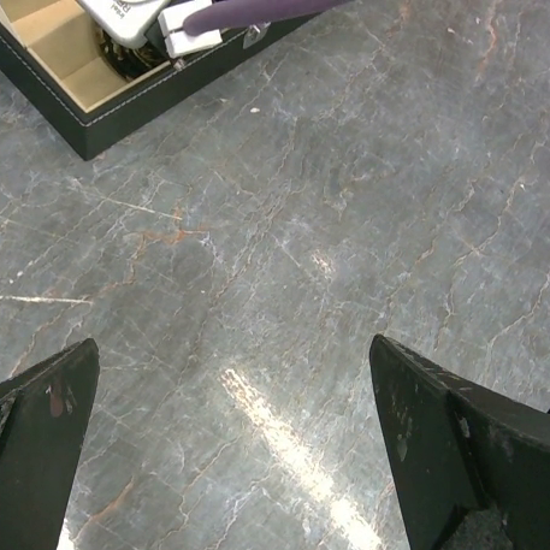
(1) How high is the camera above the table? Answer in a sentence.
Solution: The camera is 32.0 centimetres above the table.
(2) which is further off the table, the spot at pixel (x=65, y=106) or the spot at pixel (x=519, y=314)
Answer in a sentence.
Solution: The one that's higher is the spot at pixel (x=65, y=106).
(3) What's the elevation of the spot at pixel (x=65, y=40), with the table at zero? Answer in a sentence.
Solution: Measured up from the table, the spot at pixel (x=65, y=40) is at 3.6 centimetres.
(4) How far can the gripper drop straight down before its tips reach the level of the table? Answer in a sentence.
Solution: To bring its tips level with the table, the hand must descend 17.7 centimetres.
